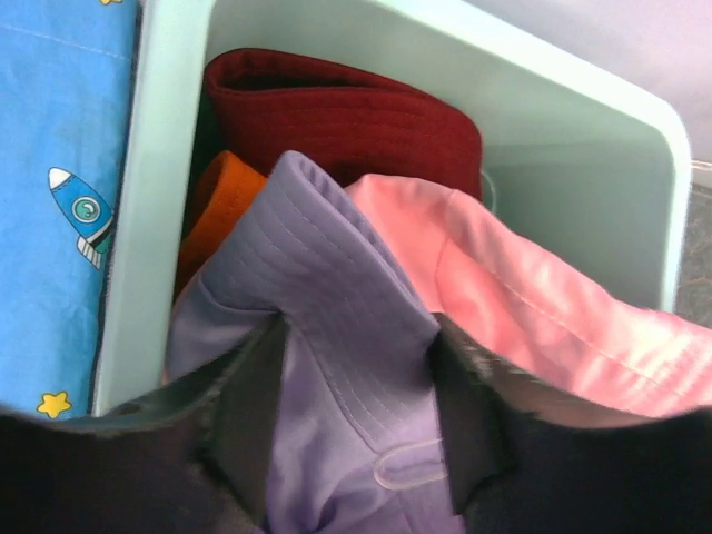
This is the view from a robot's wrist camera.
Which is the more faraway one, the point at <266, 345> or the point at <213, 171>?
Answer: the point at <213, 171>
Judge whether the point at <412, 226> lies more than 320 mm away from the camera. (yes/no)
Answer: no
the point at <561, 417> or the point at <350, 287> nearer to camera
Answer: the point at <561, 417>
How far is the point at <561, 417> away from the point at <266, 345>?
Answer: 76 mm
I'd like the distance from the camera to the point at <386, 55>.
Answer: 138 mm
